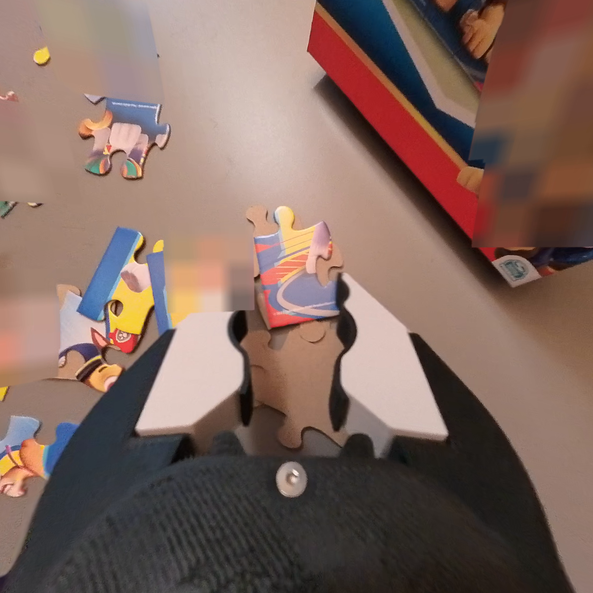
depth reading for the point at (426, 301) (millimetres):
150
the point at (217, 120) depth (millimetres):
178
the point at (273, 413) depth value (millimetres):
150
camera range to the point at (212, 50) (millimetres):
185
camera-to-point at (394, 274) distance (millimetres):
153
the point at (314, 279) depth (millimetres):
155
